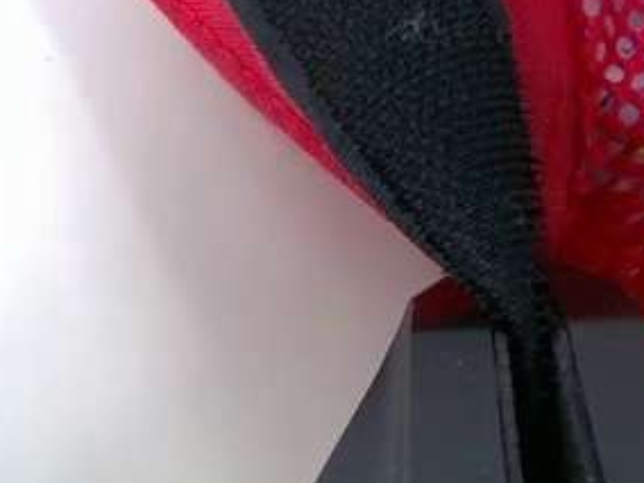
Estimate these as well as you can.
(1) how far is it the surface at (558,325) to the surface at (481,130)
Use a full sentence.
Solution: The surface at (481,130) lies at a distance from the surface at (558,325) of about 2.4 centimeters.
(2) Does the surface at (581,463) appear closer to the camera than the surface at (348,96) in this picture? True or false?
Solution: True.
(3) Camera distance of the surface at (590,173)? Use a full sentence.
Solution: From the lens, the surface at (590,173) is about 9.5 centimeters away.
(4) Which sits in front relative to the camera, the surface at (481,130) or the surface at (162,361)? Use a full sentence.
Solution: Comparing how far the surface at (481,130) and the surface at (162,361) are from the camera, the nearer is the surface at (481,130).
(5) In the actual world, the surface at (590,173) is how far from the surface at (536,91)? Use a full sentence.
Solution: The distance separating the surface at (590,173) and the surface at (536,91) is roughly 1.1 centimeters.
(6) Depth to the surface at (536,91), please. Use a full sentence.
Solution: The surface at (536,91) is at a depth of 9.8 centimeters.
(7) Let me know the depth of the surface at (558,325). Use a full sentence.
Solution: From the look of it, the surface at (558,325) is 7.0 centimeters from the camera.
